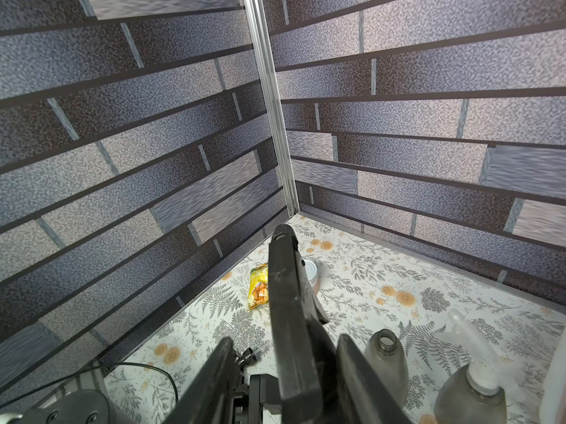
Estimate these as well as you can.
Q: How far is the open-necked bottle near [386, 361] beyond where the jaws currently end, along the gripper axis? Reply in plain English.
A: The along-axis distance from the fingertips to the open-necked bottle near [386, 361] works out to 6.4 inches.
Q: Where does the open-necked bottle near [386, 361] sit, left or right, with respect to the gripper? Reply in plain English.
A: To center on the open-necked bottle near [386, 361], the arm must translate right.
